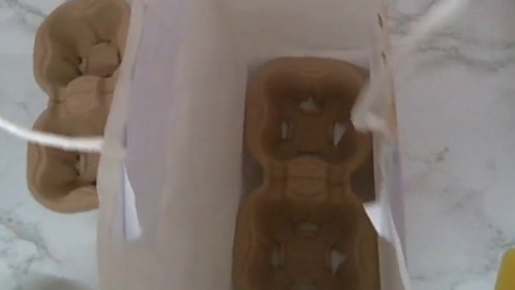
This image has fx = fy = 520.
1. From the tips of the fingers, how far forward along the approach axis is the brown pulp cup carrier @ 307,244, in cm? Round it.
That'd be 26 centimetres.
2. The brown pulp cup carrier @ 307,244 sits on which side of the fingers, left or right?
From what I can see, right.
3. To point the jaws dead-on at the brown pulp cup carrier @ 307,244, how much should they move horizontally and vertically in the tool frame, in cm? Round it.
Shift 5 centimetres right and 24 centimetres down.
